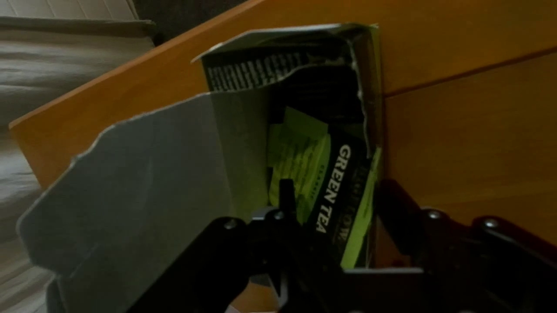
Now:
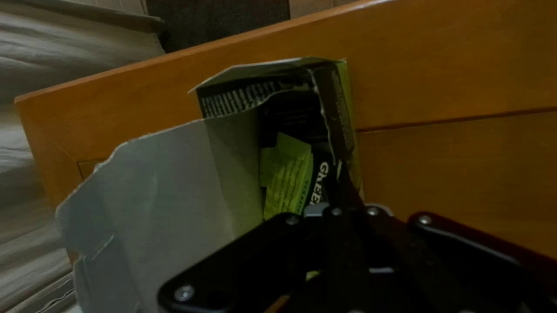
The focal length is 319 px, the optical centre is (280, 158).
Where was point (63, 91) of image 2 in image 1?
[50, 109]
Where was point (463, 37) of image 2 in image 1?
out of view
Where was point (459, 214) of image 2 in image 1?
[479, 178]
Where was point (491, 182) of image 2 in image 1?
[512, 137]
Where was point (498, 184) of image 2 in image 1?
[520, 138]
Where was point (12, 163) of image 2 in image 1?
[30, 187]
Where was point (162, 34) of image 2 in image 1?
[156, 36]
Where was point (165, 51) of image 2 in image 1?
hidden
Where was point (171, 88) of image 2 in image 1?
[153, 87]
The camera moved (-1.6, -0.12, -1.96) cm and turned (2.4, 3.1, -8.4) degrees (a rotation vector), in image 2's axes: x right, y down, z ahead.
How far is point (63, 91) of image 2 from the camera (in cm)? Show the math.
Same point in image 1: (50, 109)
Lens distortion: small
With the camera's turn undone = (50, 109) rotated by (-2.4, -3.1, 8.4) degrees = (34, 85)
Shift in x = 34 - 63 = -29 px
Pixels from centre = 34 - 280 = -246 px
Depth = (focal length · move right - pixels from centre · move ahead) / shift = (319 · (-1.6) - (-246) · (-1.96)) / (-29) = (-510.4 - 482.16) / (-29) = -992.56 / (-29) = 34.2 cm
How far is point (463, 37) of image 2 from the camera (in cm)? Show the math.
Same point in image 1: out of view, so can't triangulate
Depth by eye ≈ 19.6 cm
